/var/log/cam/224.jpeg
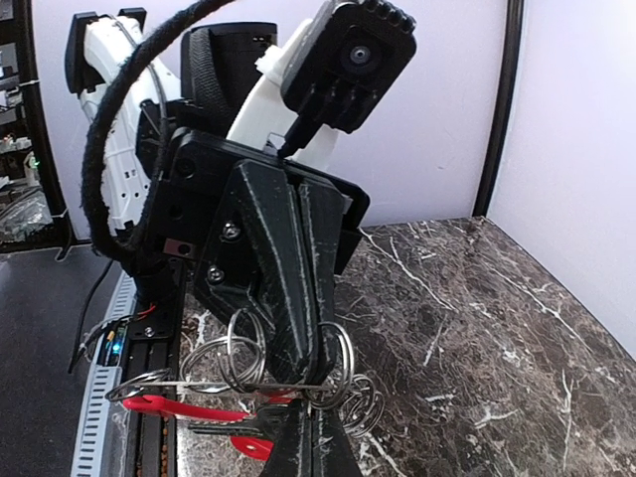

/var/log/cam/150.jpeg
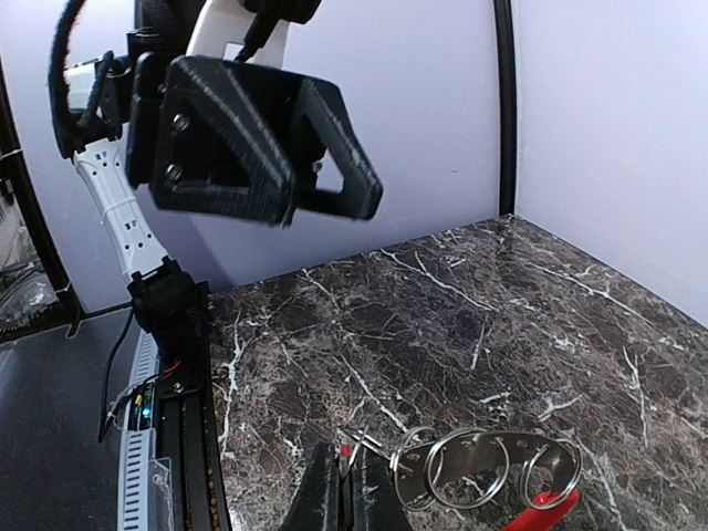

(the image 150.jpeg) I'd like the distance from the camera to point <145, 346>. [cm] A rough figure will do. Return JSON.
{"value_cm": 55}

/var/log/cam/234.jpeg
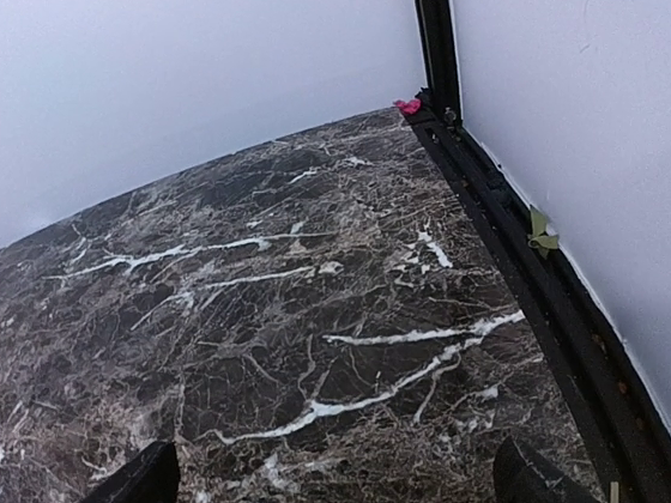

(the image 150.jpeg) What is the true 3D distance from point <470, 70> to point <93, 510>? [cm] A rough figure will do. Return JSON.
{"value_cm": 98}

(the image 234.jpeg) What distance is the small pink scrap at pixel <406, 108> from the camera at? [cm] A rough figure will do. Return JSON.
{"value_cm": 44}

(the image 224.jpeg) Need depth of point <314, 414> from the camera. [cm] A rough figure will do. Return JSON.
{"value_cm": 8}

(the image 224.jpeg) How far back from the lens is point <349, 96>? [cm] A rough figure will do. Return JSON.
{"value_cm": 12}

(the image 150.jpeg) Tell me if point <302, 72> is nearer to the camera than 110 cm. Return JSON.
{"value": true}

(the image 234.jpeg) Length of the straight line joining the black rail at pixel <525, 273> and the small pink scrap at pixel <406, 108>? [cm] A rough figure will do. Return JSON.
{"value_cm": 26}

